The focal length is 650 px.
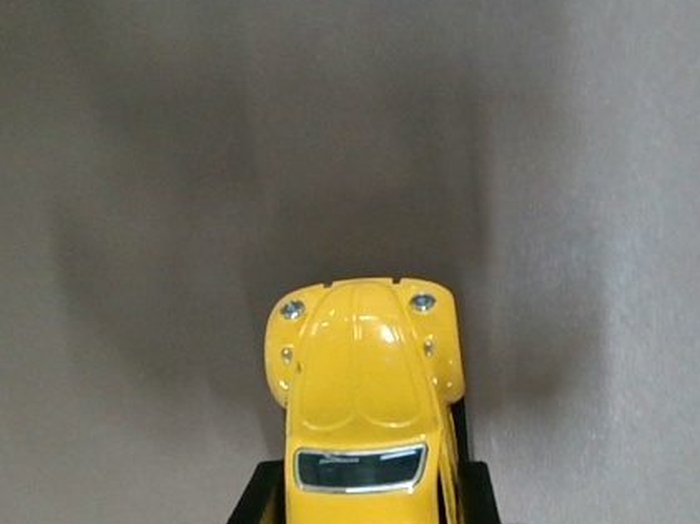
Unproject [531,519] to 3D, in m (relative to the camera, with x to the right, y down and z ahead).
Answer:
(0.047, 0.067, 0.164)

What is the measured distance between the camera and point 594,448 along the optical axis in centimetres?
15.8

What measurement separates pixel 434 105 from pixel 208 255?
2.69 inches

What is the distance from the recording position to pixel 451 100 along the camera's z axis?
0.151 m

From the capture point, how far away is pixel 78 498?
18.7 cm

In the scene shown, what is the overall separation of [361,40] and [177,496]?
130mm

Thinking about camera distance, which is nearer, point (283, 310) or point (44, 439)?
point (283, 310)

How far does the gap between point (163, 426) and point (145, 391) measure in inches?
0.42

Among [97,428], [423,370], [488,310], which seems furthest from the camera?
[97,428]

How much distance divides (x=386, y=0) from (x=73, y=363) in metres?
0.124

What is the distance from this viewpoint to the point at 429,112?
15.3 centimetres

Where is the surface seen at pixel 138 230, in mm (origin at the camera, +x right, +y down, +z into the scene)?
(-54, -8, 171)

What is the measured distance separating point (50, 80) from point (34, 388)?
0.082m

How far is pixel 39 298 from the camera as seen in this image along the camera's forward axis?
179mm

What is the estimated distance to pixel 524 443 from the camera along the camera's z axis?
0.161m

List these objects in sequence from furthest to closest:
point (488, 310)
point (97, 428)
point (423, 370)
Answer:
point (97, 428), point (488, 310), point (423, 370)

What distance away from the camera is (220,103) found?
162 mm

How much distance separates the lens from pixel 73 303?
0.582 feet

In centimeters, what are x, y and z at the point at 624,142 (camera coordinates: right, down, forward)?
(6.5, -2.8, 14.6)

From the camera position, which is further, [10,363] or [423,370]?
[10,363]

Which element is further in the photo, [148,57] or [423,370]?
[148,57]

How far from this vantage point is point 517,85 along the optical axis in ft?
0.486

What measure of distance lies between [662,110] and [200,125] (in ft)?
0.366
